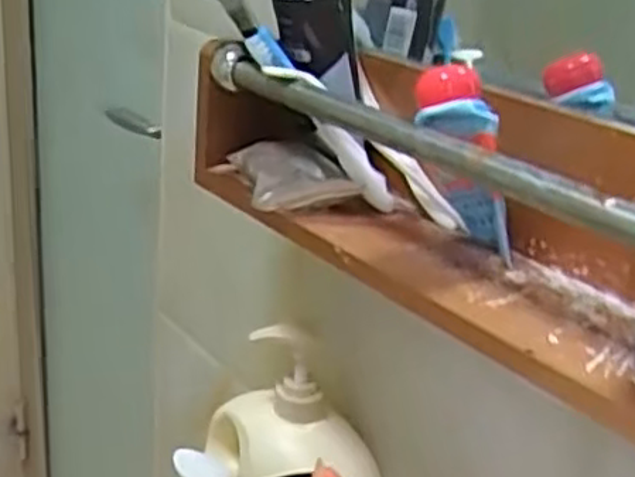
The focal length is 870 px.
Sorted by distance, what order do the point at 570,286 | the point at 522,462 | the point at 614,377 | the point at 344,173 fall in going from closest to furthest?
the point at 614,377
the point at 570,286
the point at 344,173
the point at 522,462

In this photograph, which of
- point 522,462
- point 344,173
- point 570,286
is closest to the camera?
point 570,286

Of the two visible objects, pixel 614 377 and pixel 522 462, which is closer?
pixel 614 377

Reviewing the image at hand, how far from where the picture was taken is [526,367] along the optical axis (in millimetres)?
394

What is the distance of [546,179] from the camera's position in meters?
0.386

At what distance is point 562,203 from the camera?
1.252 ft

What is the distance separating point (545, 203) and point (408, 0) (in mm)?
227

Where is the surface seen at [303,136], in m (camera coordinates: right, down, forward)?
(-0.009, -0.065, 0.555)

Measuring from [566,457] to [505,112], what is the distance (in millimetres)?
251

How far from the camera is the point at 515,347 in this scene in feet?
1.298

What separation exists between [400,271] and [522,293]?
6.3cm

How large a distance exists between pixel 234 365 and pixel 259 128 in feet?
1.309

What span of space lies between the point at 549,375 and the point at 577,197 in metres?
0.079

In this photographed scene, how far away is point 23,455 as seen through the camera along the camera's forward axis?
1587 millimetres

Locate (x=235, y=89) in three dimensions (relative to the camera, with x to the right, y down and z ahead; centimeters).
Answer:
(-5.4, -9.7, 56.1)

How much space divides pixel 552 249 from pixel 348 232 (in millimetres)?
112

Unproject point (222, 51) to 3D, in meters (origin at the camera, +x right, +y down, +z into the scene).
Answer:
(-0.061, -0.120, 0.554)

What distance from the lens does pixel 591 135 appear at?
0.450 meters

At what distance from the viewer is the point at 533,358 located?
0.393 meters

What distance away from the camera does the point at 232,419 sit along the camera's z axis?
65.6 cm

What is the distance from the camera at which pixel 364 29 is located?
580 mm
